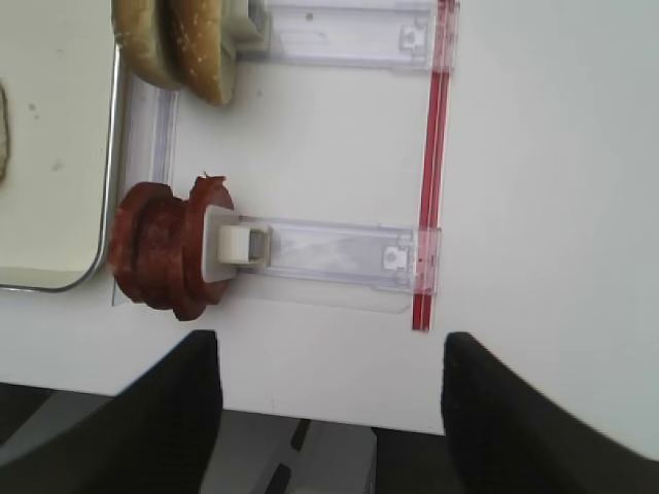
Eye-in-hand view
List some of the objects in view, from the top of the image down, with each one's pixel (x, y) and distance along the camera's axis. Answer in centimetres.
white tray: [59, 69], 31.4 cm
red strip: [422, 304], 29.2 cm

